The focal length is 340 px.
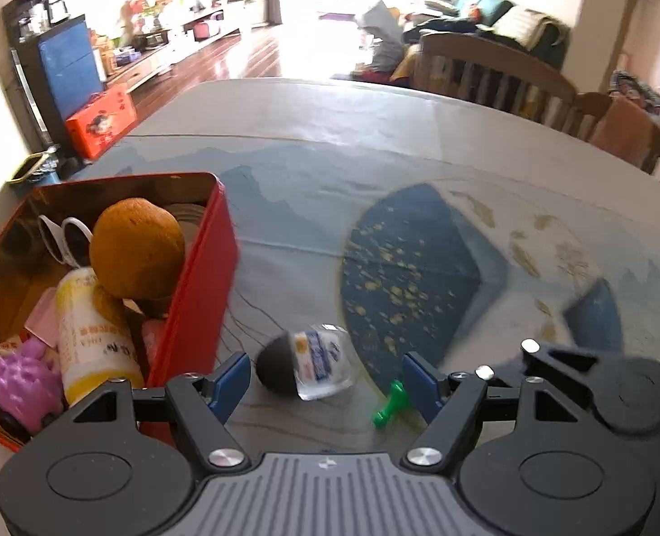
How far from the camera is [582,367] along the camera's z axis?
0.115 meters

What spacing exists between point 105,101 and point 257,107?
1.966m

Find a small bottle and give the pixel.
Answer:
[305, 360]

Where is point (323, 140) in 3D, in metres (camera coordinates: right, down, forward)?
(-0.007, -0.131, 0.329)

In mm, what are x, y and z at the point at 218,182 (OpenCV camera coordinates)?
(-64, -50, 184)

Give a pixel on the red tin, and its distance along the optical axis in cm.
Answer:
(203, 293), 16.5 cm

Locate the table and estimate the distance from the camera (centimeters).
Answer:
(420,126), 35.9 centimeters

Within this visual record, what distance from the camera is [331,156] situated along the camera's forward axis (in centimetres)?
31.0

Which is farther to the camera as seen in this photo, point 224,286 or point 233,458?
point 224,286

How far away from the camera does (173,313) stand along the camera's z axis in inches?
5.22

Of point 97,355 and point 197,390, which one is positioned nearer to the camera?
point 197,390

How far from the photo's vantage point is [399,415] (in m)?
0.168

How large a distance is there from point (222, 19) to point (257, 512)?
13.600 feet

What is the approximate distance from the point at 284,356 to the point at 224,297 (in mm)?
58

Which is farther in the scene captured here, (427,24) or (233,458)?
(427,24)

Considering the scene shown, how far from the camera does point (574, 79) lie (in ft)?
4.414

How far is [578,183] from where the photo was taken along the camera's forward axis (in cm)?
32.0

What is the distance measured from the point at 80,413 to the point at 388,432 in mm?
145

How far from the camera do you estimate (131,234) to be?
0.460 feet

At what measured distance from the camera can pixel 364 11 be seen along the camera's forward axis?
1.775 m

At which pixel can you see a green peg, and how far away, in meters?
(390, 408), 0.165 meters
